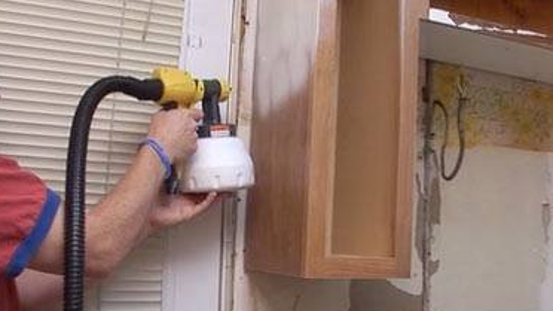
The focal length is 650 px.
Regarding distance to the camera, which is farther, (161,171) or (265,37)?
(265,37)

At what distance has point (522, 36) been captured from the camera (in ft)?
4.87

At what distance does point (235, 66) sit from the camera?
1.41 metres

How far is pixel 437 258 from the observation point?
1681mm

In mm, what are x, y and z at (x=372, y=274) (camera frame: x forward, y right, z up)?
(1175, 177, -219)

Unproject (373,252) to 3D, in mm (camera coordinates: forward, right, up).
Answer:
(1245, 190, -188)

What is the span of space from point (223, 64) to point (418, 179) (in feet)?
1.99

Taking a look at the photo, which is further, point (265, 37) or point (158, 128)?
point (265, 37)

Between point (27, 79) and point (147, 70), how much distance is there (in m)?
0.22

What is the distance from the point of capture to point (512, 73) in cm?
184

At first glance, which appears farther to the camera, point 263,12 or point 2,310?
point 263,12

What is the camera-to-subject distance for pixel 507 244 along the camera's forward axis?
1.79 metres

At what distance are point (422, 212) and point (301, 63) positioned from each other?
0.64 meters

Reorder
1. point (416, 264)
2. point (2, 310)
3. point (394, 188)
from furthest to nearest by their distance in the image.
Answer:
point (416, 264) > point (394, 188) > point (2, 310)

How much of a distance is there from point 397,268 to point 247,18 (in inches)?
24.8

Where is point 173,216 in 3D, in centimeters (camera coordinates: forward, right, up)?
(121, -19, -11)

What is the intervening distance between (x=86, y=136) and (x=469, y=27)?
2.79ft

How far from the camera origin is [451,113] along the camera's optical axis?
1733 mm

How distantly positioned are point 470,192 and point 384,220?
0.61 metres

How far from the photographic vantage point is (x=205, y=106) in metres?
1.21

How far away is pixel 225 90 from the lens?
1.23 meters

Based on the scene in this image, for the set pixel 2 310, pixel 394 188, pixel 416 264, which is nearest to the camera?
pixel 2 310

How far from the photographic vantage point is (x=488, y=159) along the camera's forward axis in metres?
1.78
